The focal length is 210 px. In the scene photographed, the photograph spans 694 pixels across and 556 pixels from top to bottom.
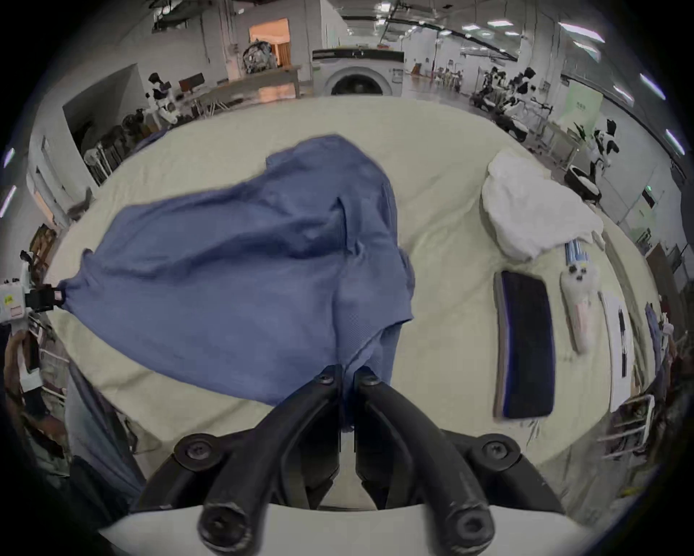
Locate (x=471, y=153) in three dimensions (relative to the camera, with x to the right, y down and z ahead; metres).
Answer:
(0.278, -0.278, 0.348)

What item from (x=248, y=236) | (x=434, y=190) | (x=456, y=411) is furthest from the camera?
(x=434, y=190)

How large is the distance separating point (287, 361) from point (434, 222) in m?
0.220

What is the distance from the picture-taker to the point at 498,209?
0.220 meters

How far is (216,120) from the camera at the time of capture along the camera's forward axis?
0.601m

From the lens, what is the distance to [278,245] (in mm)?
204

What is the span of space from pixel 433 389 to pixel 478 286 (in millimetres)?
117

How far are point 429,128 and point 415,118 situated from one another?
0.281 feet

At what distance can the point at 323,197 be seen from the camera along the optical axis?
9.53 inches

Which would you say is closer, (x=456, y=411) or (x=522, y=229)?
(x=456, y=411)

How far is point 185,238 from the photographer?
0.679ft

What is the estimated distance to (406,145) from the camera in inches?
13.42

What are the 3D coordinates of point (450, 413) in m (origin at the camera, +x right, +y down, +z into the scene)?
(0.085, 0.111, 0.131)

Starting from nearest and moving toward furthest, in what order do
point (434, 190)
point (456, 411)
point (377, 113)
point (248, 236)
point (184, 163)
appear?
point (456, 411), point (248, 236), point (434, 190), point (184, 163), point (377, 113)

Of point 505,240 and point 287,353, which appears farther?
point 505,240

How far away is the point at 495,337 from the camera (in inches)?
6.35

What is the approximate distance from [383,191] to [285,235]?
0.445 ft

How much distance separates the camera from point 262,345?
15.1 centimetres

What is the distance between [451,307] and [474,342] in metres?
0.040

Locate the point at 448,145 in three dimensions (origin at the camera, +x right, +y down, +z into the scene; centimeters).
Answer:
(22.4, -29.3, 35.8)

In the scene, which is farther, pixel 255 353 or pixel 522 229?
pixel 522 229

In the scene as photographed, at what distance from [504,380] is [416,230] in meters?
0.185

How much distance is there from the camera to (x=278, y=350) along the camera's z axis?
0.150m
